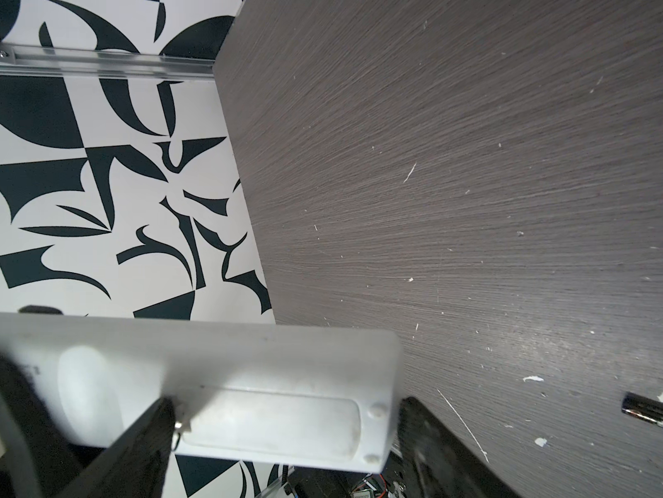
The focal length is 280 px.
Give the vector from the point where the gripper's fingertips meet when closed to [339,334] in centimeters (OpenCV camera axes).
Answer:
(1.9, -2.5, 0.2)

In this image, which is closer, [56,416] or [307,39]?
[56,416]

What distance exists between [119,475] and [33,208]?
642 millimetres

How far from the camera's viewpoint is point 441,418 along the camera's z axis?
1.230ft

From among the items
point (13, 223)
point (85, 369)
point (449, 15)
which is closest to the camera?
point (85, 369)

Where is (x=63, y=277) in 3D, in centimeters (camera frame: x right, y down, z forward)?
(-51.6, 5.0, 46.0)

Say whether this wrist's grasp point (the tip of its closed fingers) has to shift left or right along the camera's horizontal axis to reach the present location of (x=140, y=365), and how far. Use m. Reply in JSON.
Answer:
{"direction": "left", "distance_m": 0.045}

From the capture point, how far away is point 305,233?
0.49 meters

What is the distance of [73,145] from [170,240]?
24.9 cm

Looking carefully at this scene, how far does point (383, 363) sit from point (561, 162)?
228mm

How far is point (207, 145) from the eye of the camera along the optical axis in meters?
0.65

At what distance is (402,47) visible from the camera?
29.3 centimetres

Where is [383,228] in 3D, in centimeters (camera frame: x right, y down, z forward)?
(6.2, -2.3, 36.6)

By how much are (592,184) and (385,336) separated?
0.717 ft

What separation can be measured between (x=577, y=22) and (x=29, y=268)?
0.76 meters

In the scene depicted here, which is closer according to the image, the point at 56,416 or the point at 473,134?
the point at 56,416

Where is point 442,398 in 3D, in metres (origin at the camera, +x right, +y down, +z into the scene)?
(0.133, 0.172, 0.366)

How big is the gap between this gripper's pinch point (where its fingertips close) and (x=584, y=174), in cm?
25.4

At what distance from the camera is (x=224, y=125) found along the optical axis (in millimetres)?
677

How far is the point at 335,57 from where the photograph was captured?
1.161ft

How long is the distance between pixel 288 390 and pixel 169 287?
0.62 meters

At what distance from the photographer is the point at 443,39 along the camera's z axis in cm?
26.6

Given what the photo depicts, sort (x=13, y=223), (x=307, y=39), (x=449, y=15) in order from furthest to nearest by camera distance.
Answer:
(x=13, y=223) → (x=307, y=39) → (x=449, y=15)

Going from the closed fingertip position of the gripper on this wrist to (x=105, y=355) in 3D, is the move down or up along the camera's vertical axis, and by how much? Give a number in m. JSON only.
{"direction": "up", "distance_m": 0.019}

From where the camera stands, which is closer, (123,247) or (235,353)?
(235,353)

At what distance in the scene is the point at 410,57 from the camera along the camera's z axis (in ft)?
0.95

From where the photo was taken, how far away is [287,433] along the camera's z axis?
0.286 feet
